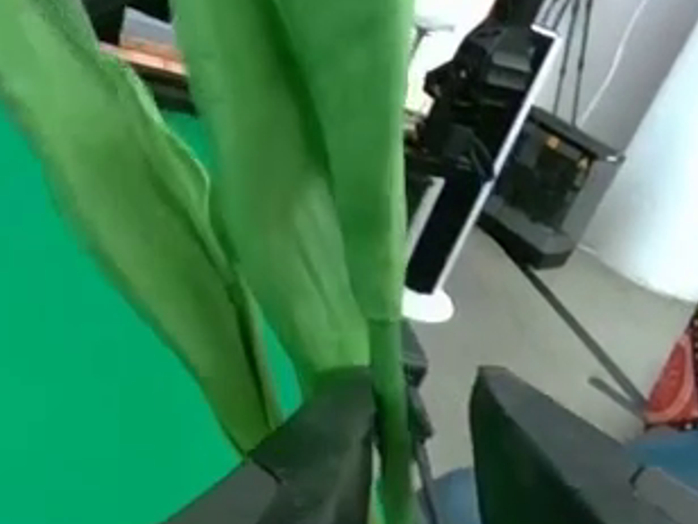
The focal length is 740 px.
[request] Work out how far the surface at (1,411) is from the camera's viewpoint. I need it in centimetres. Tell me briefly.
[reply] The distance from the camera to the surface at (1,411) is 33.8 centimetres.
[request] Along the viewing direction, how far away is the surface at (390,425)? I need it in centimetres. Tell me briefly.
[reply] In camera coordinates, the surface at (390,425) has a depth of 10.2 centimetres.
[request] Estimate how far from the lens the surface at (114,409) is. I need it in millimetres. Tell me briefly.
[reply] In camera coordinates, the surface at (114,409) has a depth of 369 millimetres.
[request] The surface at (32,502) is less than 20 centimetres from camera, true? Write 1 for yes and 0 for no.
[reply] 0
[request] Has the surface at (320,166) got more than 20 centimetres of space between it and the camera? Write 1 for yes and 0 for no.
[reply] 0
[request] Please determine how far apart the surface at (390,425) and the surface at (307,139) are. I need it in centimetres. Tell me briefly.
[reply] The surface at (390,425) and the surface at (307,139) are 4.3 centimetres apart.
